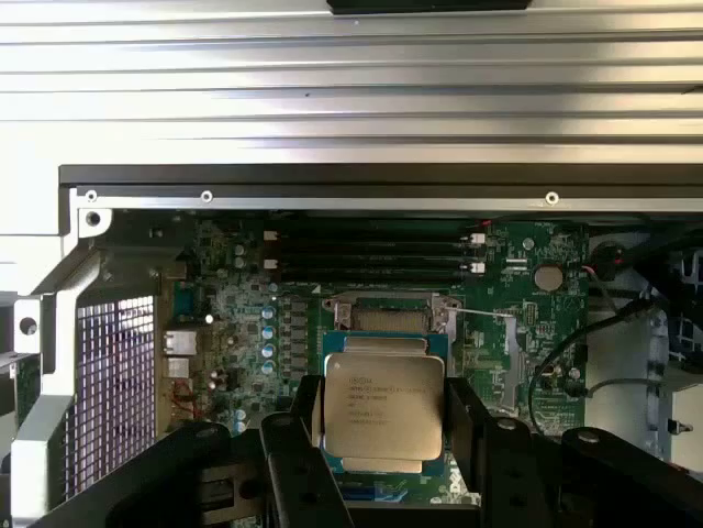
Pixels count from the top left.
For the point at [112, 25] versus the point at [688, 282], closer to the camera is the point at [688, 282].
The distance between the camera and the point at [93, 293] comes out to 20.8cm.
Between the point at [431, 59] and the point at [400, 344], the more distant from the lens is the point at [431, 59].
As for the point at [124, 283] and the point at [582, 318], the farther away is the point at [582, 318].
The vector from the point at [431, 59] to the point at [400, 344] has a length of 27.9cm.
